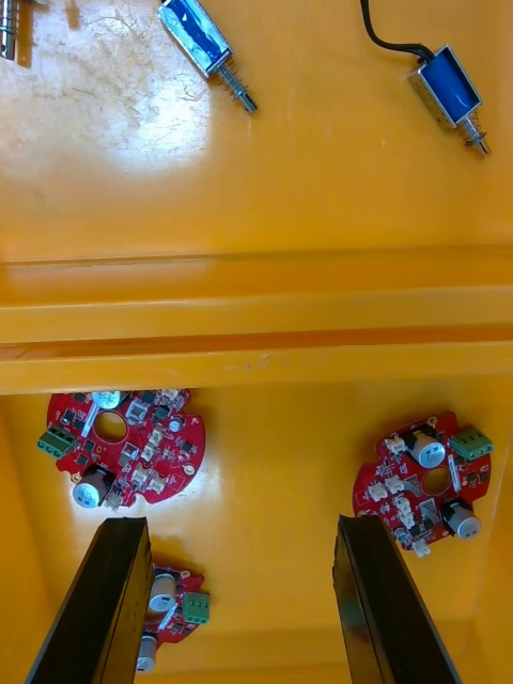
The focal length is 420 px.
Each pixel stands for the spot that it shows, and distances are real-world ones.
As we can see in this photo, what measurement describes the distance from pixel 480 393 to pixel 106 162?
0.237 metres

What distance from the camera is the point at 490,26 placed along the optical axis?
0.599 ft

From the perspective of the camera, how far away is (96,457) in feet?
0.789

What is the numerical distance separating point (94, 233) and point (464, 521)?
26.3 cm

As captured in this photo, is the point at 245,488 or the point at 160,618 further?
the point at 160,618

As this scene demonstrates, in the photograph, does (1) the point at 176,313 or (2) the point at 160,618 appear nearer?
(1) the point at 176,313

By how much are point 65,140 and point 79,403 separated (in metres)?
0.135

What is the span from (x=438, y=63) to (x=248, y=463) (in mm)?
222

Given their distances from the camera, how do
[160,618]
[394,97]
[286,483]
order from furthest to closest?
1. [160,618]
2. [286,483]
3. [394,97]

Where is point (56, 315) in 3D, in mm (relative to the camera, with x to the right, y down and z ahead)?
(-70, -6, 155)

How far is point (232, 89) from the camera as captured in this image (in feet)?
0.596

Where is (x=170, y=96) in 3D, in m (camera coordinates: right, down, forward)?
(-0.034, -0.106, 0.189)

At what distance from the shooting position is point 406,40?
18.3cm

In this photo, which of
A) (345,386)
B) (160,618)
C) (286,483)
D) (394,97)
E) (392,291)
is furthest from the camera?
(160,618)

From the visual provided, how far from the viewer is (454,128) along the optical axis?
19.6cm

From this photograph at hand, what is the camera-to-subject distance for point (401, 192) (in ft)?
0.674

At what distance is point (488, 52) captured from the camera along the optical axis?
0.186 m

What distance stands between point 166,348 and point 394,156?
0.141 metres

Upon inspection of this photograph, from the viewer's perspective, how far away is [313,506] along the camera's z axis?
0.870 ft

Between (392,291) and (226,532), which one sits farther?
(226,532)

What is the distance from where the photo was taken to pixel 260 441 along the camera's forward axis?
0.248 meters

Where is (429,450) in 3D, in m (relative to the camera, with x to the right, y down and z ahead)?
(0.098, 0.064, 0.225)

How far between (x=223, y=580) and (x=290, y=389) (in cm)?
15.2
